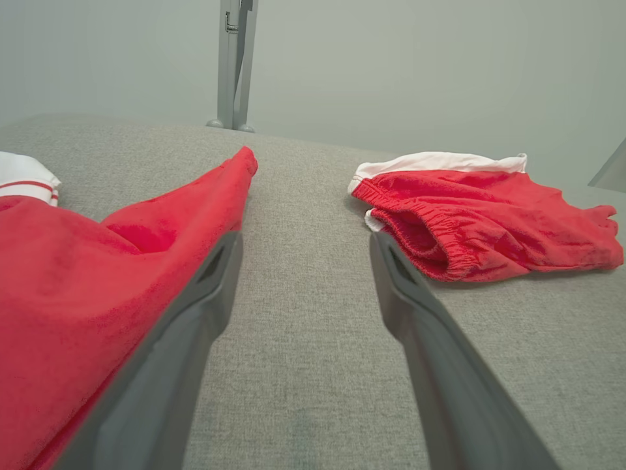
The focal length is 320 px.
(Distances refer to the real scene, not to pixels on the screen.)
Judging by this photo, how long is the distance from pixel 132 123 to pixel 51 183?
17.3 centimetres

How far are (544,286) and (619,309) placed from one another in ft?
0.218

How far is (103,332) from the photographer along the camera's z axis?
0.360 ft

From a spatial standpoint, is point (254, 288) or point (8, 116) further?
point (8, 116)

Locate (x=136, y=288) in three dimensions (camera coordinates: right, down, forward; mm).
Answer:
(-72, 22, 126)

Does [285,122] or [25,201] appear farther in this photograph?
[285,122]

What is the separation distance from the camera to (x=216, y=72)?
0.596 metres

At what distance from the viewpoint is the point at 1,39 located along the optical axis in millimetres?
511

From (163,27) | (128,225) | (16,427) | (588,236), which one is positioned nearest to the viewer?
(16,427)

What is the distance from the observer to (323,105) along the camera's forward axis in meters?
0.664

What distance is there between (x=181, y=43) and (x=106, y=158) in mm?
401

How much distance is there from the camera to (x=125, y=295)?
0.400ft

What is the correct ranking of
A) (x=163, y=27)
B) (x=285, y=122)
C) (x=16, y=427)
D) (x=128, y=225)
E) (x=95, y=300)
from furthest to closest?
(x=285, y=122) → (x=163, y=27) → (x=128, y=225) → (x=95, y=300) → (x=16, y=427)

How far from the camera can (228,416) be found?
0.149 metres

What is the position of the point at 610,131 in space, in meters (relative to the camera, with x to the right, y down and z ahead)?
(0.712, -0.248, 0.765)

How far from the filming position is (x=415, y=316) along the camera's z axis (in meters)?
0.074

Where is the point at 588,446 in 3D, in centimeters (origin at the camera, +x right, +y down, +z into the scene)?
(15.2, 11.7, 17.8)

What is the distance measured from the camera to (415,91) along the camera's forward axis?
2.175 feet

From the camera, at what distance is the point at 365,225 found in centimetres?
26.5

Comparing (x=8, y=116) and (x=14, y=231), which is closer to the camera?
(x=14, y=231)

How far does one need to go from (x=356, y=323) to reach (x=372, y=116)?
59.1 cm

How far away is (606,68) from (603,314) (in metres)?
0.711

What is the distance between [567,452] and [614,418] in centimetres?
4.8
